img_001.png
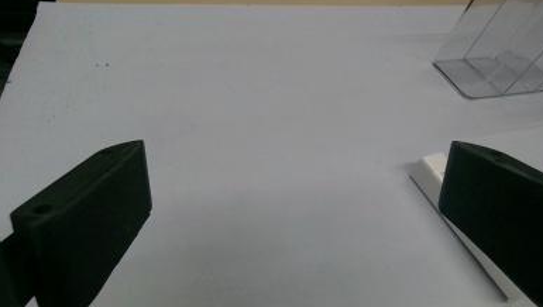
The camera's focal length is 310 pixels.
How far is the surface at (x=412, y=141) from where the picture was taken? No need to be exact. 24 centimeters
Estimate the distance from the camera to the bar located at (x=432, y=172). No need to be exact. 19 centimeters
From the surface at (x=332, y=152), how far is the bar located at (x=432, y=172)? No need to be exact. 7 centimeters
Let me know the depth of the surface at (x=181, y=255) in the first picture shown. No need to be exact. 16 centimeters
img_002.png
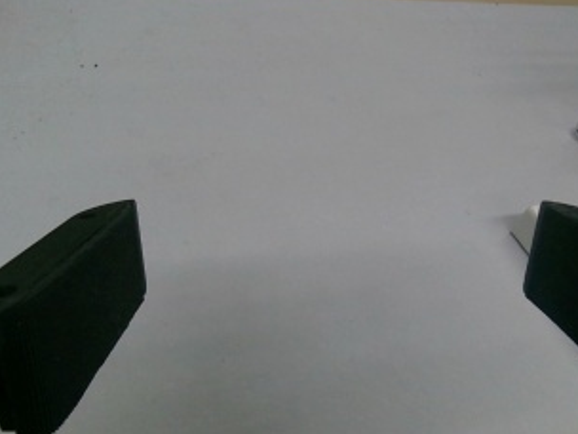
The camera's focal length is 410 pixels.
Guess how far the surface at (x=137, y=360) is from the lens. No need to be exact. 15 centimeters
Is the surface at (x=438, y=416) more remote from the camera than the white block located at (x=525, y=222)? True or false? false
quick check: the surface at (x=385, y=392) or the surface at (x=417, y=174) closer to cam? the surface at (x=385, y=392)
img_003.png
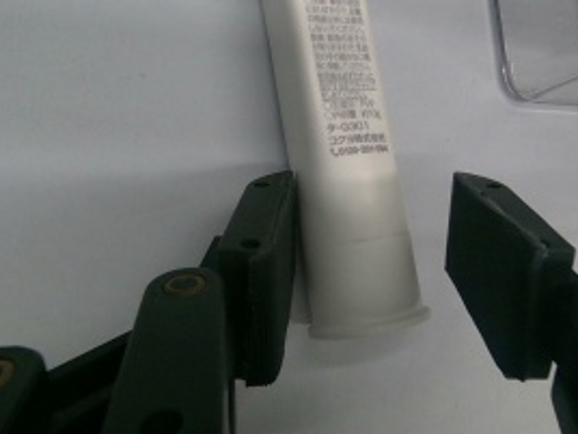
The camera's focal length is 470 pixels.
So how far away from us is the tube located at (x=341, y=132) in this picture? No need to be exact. 10 centimeters
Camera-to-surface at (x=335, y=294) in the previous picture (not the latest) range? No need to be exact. 18 centimeters
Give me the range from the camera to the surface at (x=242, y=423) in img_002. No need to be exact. 14 centimeters
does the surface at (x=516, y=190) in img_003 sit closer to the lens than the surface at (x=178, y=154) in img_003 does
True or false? false
